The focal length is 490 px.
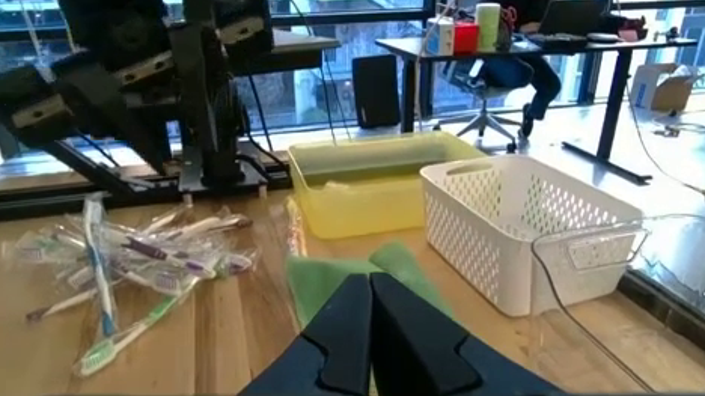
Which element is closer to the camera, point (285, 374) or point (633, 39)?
point (285, 374)

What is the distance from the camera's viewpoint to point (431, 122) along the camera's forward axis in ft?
11.875

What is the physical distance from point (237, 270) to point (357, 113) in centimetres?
293.0

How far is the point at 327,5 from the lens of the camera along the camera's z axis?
3.445 meters

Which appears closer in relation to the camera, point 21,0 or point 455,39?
point 455,39

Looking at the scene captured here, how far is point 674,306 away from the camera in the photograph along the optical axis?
43.4 centimetres

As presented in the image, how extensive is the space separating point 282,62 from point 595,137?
9.882ft

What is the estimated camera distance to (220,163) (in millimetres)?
702

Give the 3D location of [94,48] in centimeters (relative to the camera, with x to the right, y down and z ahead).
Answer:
(-14.9, -8.6, 27.5)

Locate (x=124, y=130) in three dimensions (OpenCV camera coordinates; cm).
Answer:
(-13.0, -3.8, 27.2)

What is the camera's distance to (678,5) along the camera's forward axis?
13.887 feet

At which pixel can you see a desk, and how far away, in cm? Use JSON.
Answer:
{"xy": [534, 48], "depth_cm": 245.0}

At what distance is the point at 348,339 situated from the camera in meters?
0.072

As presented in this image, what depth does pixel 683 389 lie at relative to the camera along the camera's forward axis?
369mm

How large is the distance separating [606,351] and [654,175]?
10.105 feet

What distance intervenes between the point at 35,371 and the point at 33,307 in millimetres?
99

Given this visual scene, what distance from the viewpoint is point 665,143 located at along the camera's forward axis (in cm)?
354.1

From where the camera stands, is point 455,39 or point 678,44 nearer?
point 455,39
